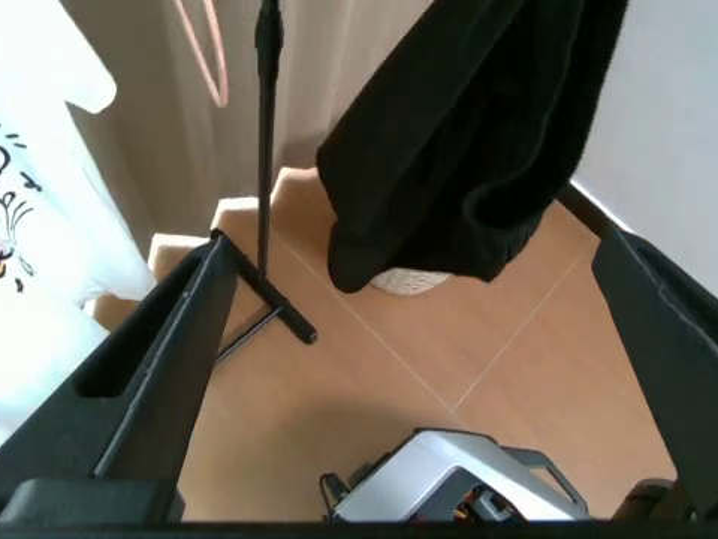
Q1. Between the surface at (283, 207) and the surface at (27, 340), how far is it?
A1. It's about 0.96 metres.

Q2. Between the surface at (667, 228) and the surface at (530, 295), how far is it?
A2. It's about 0.48 metres.

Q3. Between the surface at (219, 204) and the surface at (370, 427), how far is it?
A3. It's about 0.73 metres.

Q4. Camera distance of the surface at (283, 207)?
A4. Roughly 1.48 metres from the viewpoint.

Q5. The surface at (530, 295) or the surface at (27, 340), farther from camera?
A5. The surface at (530, 295), I'd say.

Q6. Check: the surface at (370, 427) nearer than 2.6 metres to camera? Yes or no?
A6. Yes

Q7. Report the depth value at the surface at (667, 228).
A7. It's roughly 1.49 metres from the lens.

